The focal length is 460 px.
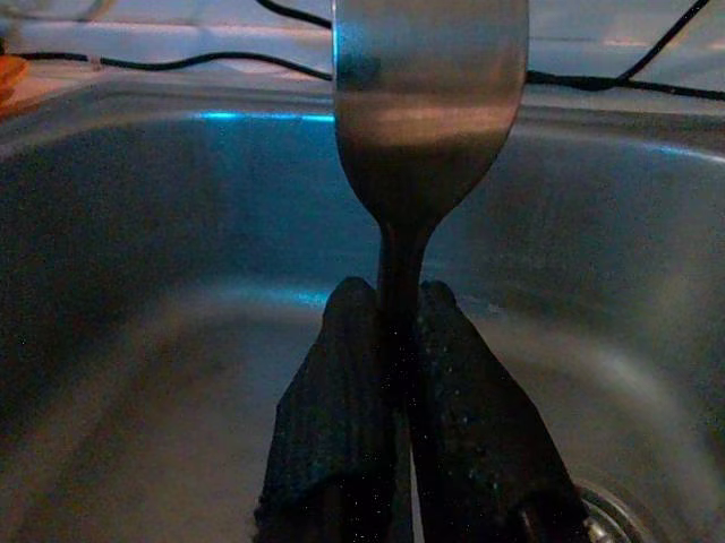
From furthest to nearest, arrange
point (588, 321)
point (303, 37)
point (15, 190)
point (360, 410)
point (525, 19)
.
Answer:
point (303, 37) → point (588, 321) → point (15, 190) → point (525, 19) → point (360, 410)

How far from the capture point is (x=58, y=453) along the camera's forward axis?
282 mm

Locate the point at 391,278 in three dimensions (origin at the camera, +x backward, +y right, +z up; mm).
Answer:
(-91, 6, -3)

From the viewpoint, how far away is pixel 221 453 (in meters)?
0.285

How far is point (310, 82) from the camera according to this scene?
352 millimetres

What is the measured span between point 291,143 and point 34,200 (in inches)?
6.22

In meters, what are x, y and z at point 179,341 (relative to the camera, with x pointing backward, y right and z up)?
(-0.353, -0.141, -0.061)

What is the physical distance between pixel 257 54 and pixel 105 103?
11.8 centimetres

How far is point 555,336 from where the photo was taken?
31.9cm

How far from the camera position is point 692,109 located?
12.08 inches

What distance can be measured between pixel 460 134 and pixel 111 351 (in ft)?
1.079

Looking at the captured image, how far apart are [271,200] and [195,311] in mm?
114

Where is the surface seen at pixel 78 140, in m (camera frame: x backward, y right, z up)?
(-0.286, -0.178, 0.077)

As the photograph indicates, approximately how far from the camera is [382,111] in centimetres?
8.6

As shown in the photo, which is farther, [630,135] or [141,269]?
[141,269]

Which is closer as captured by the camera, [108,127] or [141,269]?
[108,127]

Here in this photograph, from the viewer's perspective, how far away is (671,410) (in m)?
0.270

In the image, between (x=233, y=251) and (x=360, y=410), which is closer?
(x=360, y=410)

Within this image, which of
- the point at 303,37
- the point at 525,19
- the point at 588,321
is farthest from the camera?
the point at 303,37

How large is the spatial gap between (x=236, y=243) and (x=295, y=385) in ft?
0.961

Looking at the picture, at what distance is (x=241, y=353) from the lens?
0.345 meters

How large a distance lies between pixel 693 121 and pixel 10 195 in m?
0.402

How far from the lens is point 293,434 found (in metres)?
0.060
